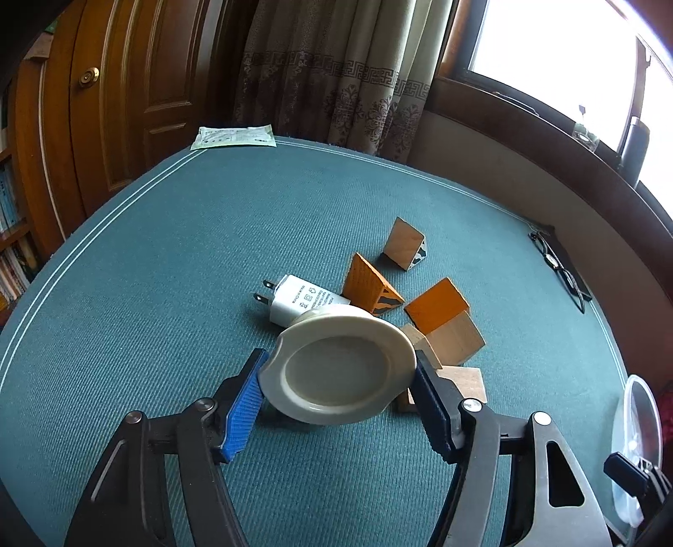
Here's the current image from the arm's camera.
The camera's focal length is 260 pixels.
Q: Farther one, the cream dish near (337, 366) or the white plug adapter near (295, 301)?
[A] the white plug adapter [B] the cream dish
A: [A] the white plug adapter
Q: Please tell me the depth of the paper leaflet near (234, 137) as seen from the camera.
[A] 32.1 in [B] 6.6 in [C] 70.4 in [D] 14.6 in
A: [D] 14.6 in
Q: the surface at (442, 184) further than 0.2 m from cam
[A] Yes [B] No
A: [A] Yes
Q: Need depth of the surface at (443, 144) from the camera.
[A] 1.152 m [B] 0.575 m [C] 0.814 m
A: [B] 0.575 m
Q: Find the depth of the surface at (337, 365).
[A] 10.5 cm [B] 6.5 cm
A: [A] 10.5 cm
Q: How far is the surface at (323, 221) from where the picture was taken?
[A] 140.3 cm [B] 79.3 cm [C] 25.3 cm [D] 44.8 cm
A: [C] 25.3 cm
